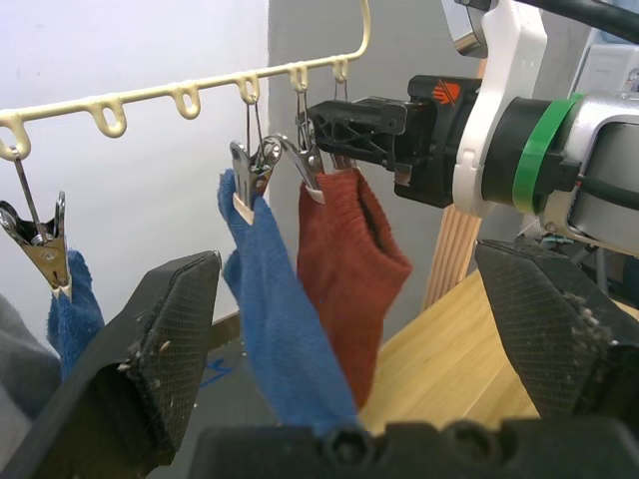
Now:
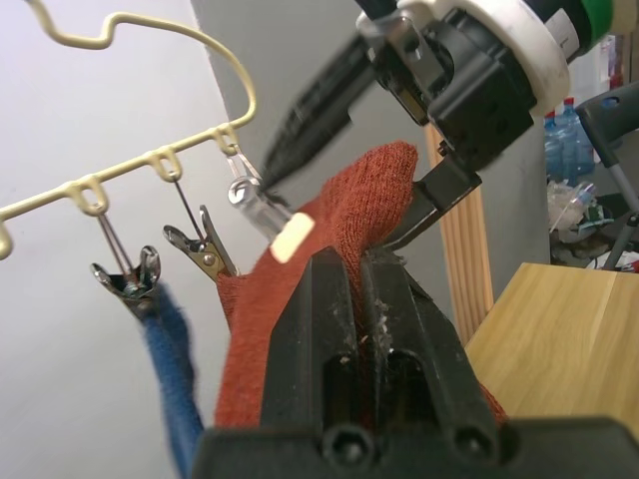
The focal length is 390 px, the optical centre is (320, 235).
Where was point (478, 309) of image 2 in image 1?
[451, 279]
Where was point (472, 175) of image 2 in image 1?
moved
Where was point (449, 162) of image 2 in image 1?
moved
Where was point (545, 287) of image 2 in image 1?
hidden
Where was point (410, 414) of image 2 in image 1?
on the gripper
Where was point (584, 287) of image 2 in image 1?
hidden
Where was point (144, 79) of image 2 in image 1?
out of view
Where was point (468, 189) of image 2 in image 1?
moved
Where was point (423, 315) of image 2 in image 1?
on the gripper
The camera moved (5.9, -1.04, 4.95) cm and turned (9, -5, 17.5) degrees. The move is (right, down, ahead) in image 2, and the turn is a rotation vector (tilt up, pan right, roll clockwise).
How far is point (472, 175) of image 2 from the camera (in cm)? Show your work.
Same point in image 1: it moved, so can't triangulate
Estimated depth ≈ 18.3 cm
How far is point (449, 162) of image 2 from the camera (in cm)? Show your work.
Same point in image 1: it moved, so can't triangulate
Estimated depth ≈ 18.6 cm
